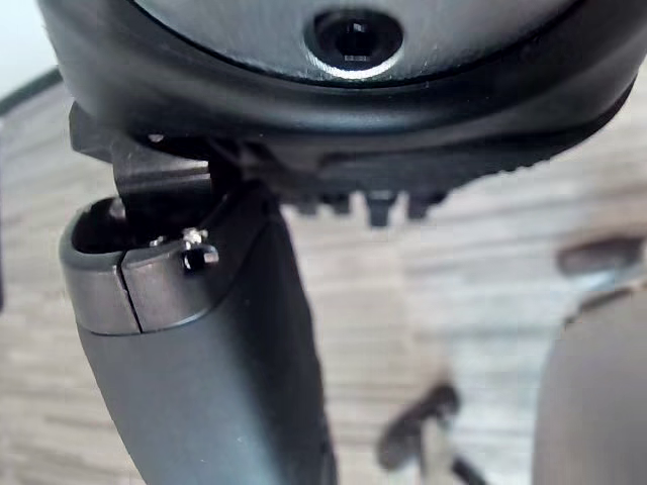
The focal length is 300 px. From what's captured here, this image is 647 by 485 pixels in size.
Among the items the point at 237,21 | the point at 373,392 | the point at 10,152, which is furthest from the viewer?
the point at 10,152

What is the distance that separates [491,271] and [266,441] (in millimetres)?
586

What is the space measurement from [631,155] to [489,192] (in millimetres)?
214

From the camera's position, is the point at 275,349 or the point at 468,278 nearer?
the point at 275,349

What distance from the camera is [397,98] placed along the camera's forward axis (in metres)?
0.050

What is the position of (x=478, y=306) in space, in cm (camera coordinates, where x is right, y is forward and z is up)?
(28.0, 57.5, -11.3)

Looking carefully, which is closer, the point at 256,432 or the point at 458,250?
the point at 256,432

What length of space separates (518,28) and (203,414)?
82 mm

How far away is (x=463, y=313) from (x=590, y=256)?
0.228 meters

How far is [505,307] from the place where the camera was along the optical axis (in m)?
0.560

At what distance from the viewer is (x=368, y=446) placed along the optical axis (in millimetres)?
689

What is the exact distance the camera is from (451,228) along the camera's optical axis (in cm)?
57.6

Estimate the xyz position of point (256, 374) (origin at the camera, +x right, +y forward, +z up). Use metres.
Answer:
(-0.015, 0.060, -0.025)

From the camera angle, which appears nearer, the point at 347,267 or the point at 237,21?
the point at 237,21

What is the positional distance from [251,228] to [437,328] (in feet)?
2.009

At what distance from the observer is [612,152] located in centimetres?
49.2

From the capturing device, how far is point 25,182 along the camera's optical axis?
1047mm

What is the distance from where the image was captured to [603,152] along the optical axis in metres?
0.496

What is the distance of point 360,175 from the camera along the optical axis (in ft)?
0.224

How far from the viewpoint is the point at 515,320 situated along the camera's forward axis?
1.828ft

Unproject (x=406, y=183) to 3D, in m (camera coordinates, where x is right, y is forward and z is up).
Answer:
(0.018, 0.071, 0.015)

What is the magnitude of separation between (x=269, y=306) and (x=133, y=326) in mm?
24

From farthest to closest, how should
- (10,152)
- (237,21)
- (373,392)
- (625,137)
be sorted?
(10,152), (373,392), (625,137), (237,21)
